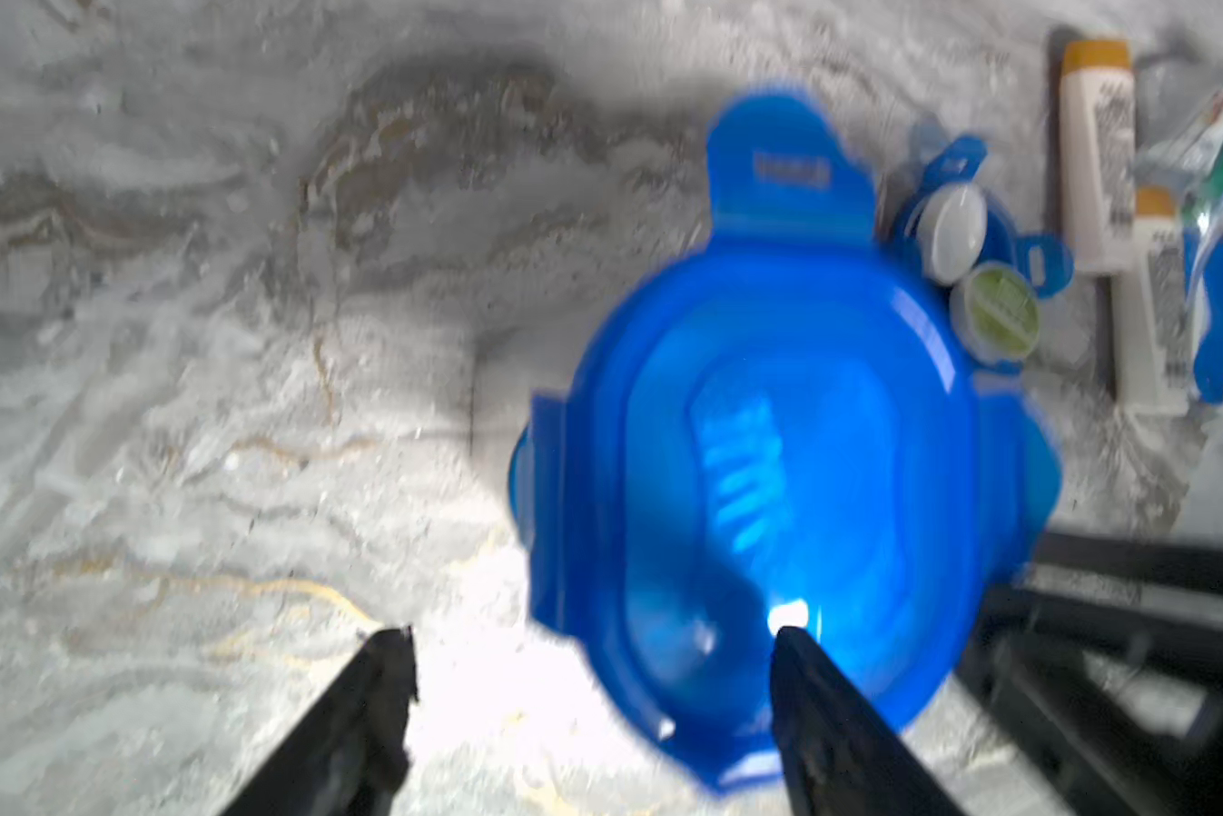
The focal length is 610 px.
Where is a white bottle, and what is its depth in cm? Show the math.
Pixel: (1096, 94)
Edge pixels: (1095, 40), (1098, 273)
Apparent span = sqrt((1098 - 1095)^2 + (273 - 40)^2) = 233 px
True span ≈ 12.0 cm
Distance = focal length * true span / apparent span = 610 * 12.0 / 233 = 31.4 cm
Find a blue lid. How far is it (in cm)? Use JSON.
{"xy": [751, 473], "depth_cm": 11.7}
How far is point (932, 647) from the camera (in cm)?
12.3
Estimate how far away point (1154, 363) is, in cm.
33.0
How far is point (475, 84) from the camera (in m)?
0.232
